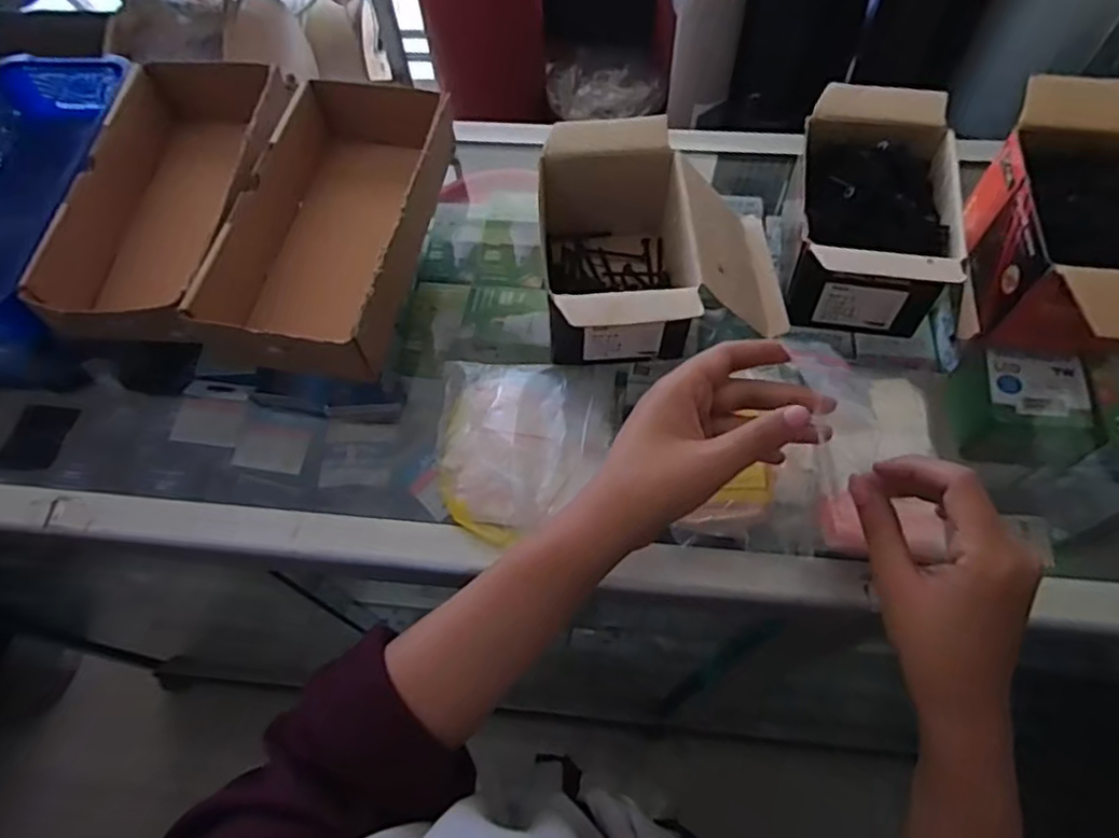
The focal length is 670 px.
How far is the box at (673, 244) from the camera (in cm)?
44.4
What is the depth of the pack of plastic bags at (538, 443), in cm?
41.7
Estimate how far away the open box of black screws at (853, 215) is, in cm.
45.0
